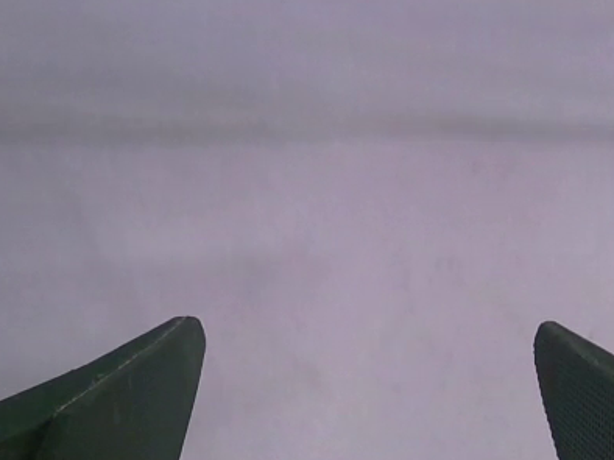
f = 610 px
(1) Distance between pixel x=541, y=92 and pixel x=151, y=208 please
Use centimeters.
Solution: The segment joining pixel x=541, y=92 and pixel x=151, y=208 has a length of 18.7 cm.
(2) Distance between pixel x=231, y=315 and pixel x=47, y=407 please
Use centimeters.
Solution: The segment joining pixel x=231, y=315 and pixel x=47, y=407 has a length of 16.0 cm.
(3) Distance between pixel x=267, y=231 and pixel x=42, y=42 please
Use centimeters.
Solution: The segment joining pixel x=267, y=231 and pixel x=42, y=42 has a length of 10.1 cm.
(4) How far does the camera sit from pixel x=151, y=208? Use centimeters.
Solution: Measured from the camera, pixel x=151, y=208 is 23.2 cm away.
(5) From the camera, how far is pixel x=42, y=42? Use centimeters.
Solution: The estimated depth of pixel x=42, y=42 from the camera is 20.9 cm.
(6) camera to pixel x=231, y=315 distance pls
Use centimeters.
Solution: In camera coordinates, pixel x=231, y=315 has a depth of 25.2 cm.
